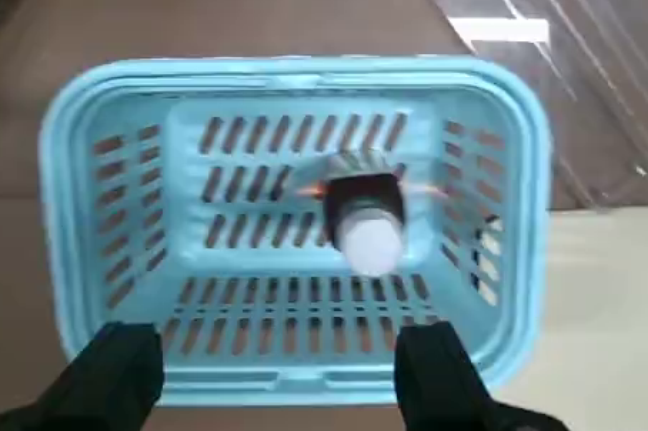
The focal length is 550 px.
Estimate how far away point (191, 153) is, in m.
0.523
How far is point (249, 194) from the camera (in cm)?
53.2
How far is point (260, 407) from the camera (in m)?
0.577
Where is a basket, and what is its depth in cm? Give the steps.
Position in the image: (90, 243)
Edges: (47, 234), (546, 229)
Size in the image = sqrt((546 - 47)**2 + (234 - 229)**2) = 499 px
Physical size ~ 32.2 cm
Distance = focal length * physical size / size in the image = 550 * 32.2 / 499 = 35.5 cm
